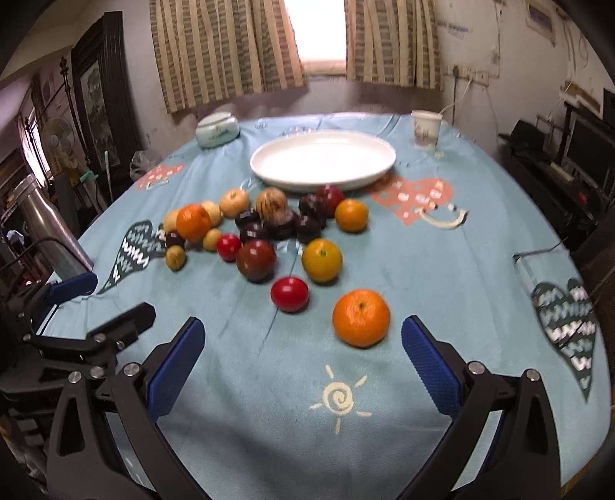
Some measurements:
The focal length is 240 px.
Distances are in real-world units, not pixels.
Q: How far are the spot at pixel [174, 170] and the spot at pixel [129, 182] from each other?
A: 123.9 centimetres.
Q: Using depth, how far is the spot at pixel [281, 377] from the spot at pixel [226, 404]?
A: 4.8 centimetres.
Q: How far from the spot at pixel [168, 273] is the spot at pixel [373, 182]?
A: 32.4 centimetres.
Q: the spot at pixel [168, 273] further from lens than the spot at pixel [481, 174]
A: Nope.
